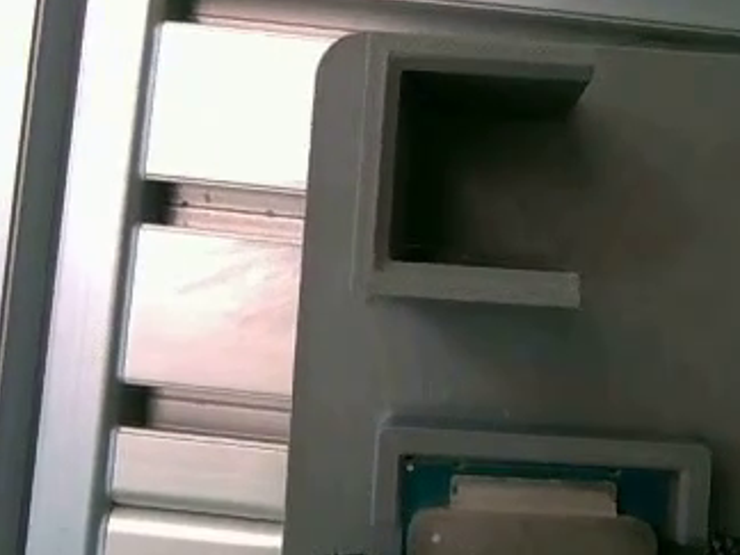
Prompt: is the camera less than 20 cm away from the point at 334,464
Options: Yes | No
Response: Yes

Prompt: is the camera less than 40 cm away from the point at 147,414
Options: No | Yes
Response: Yes

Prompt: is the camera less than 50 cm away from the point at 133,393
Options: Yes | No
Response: Yes

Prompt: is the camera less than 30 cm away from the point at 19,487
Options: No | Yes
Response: Yes

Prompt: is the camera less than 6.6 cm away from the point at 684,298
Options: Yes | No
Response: No

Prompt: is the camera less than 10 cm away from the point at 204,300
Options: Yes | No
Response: No

